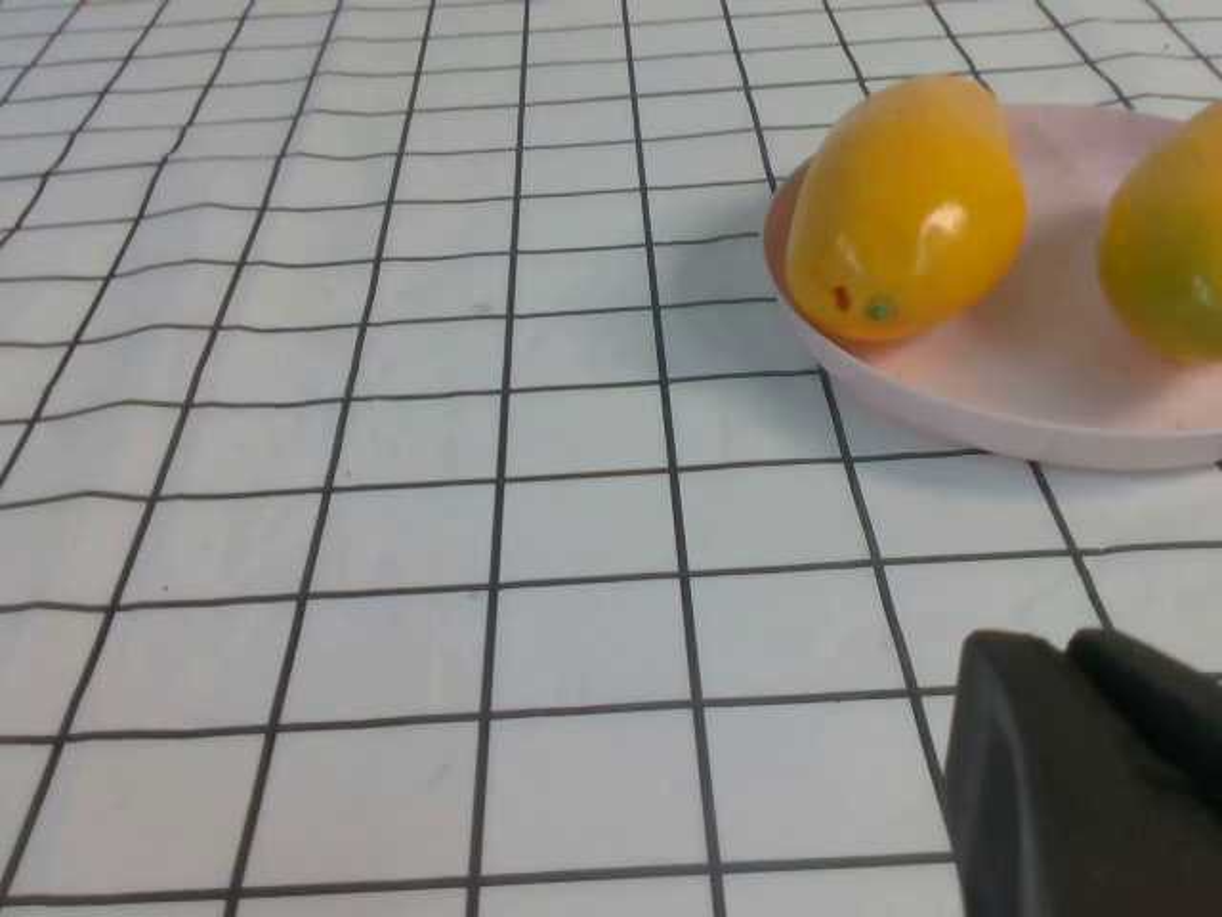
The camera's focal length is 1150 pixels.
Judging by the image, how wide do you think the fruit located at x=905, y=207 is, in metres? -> 0.062 metres
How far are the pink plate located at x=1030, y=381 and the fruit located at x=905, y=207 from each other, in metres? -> 0.068 metres
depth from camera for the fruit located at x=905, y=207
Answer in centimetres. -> 30.6 centimetres
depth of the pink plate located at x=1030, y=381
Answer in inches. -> 13.2 inches
